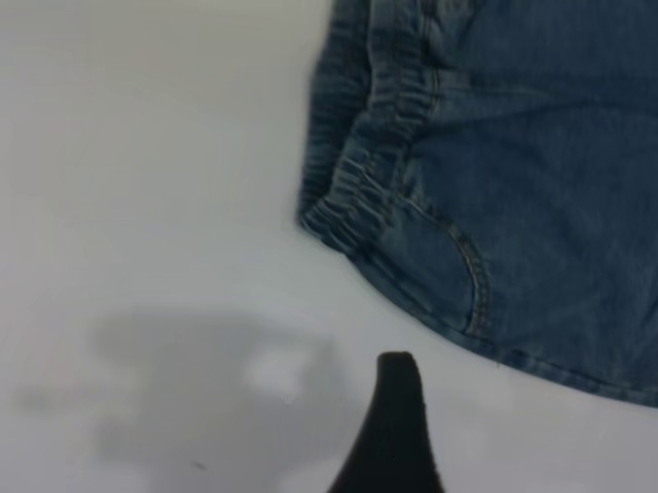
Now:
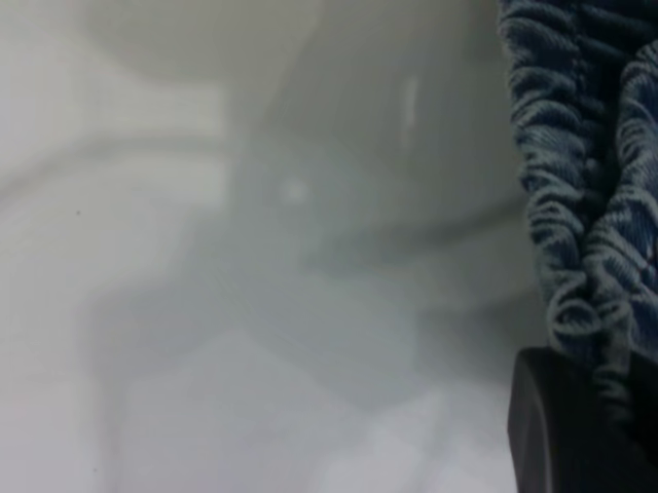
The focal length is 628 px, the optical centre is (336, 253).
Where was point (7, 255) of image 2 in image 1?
[126, 212]
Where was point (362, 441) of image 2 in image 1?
[276, 293]
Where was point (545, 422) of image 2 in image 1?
on the gripper
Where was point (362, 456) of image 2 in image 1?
[277, 300]
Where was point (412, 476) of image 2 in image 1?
[301, 310]
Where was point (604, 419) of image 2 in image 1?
on the gripper
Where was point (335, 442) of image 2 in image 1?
[264, 293]
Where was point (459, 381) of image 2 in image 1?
[318, 267]
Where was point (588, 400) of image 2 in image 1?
on the gripper
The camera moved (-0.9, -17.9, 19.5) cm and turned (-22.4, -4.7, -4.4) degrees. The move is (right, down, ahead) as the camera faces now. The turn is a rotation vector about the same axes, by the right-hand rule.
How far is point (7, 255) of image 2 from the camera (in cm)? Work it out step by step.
Same point in image 1: (126, 212)
Lens distortion: small
Without the rotation = (126, 212) rotated by (22.4, 4.7, 4.4) degrees = (176, -67)
Parallax in y = -67 - 255 = -322 px
Pixels from centre = -67 - 253 = -320 px
Depth = (focal length × move down - pixels from centre × move ahead) / parallax = (628 × (-17.9) - (-320) × 19.5) / (-322) = (-11241.2 - (-6240)) / (-322) = -5001.2 / (-322) = 15.5 cm
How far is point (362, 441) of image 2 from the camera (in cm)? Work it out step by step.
Same point in image 1: (276, 293)
Lens distortion: small
Without the rotation = (276, 293) rotated by (22.4, 4.7, 4.4) degrees = (333, 37)
Parallax in y = 37 - 441 = -404 px
Pixels from centre = 37 - 253 = -216 px
Depth = (focal length × move down - pixels from centre × move ahead) / parallax = (628 × (-17.9) - (-216) × 19.5) / (-404) = (-11241.2 - (-4212)) / (-404) = -7029.2 / (-404) = 17.4 cm
